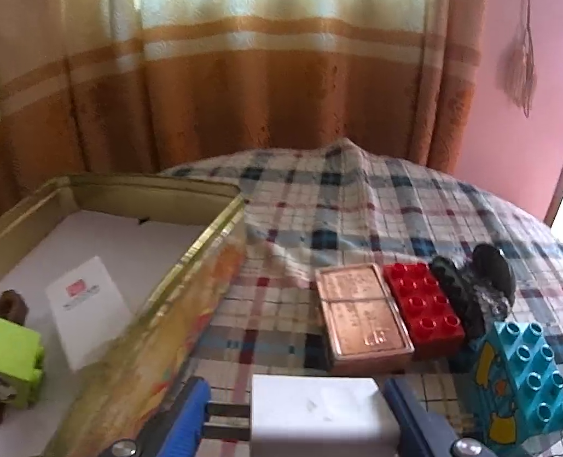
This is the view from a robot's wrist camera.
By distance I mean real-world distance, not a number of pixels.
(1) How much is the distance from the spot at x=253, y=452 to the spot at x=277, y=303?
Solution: approximately 5.0 inches
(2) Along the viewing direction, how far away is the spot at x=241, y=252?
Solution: approximately 8.7 inches
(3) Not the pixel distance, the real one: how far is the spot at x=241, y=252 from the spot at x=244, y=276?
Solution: approximately 0.7 inches
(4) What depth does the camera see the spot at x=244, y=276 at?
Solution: approximately 8.9 inches
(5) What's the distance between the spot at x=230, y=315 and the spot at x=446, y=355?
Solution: approximately 5.1 inches
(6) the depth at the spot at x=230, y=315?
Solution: approximately 7.7 inches
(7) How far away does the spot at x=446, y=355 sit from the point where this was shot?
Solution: approximately 6.3 inches
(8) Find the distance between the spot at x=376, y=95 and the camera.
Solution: approximately 23.8 inches
